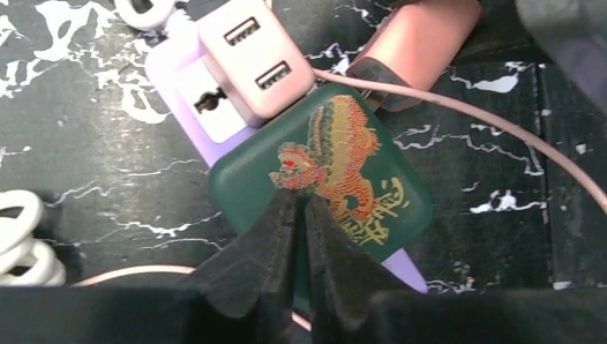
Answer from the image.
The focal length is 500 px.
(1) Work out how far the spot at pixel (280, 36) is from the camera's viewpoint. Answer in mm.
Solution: 166 mm
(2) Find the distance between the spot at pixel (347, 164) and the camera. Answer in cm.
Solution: 15.3 cm
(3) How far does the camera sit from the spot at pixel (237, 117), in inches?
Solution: 8.1 in
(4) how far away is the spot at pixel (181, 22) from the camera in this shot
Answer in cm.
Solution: 23.1 cm
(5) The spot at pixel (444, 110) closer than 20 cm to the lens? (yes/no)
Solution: No
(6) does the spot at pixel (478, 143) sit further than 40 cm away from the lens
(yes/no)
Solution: No
